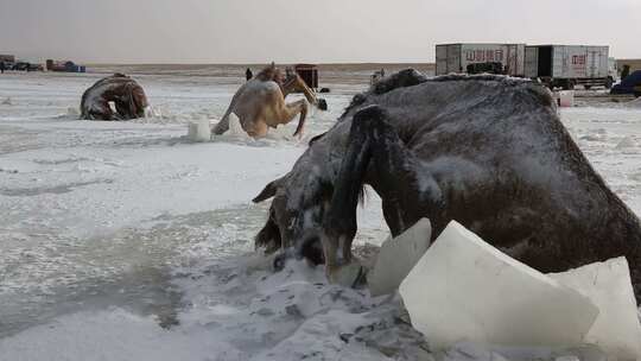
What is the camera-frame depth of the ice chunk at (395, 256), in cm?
276.2
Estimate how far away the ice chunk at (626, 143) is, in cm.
888.3
